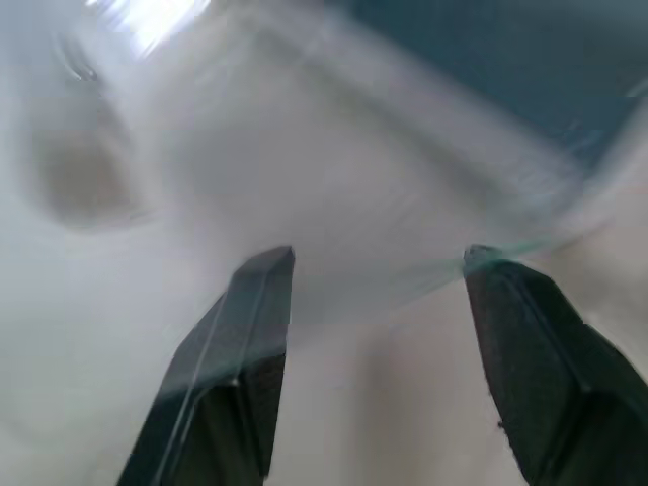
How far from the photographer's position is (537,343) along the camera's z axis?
6.5cm

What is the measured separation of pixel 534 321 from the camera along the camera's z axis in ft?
0.219

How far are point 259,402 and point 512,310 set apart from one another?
48 mm

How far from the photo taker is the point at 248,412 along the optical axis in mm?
63

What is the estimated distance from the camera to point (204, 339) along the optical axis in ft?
0.214

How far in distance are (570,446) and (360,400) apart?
4.9cm

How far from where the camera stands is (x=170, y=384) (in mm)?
63

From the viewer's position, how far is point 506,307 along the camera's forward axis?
2.97 inches

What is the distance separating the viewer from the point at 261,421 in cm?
6.9

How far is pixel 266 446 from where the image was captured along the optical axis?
72mm

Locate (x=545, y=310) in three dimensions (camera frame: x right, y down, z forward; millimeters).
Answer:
(38, 11, 67)

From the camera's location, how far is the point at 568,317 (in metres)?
0.066

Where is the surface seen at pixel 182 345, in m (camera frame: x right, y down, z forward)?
(-0.025, 0.019, 0.073)

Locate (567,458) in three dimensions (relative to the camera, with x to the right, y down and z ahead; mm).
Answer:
(39, 34, 62)
